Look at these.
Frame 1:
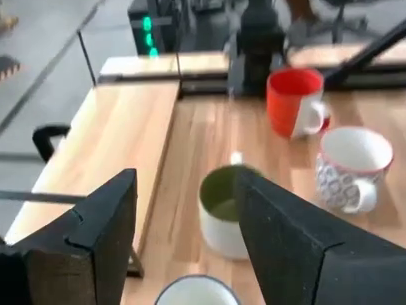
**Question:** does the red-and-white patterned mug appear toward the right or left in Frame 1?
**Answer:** right

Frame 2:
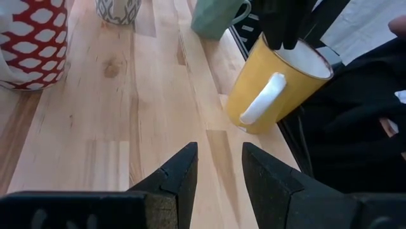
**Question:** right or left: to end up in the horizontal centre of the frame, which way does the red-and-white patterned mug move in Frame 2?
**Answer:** right

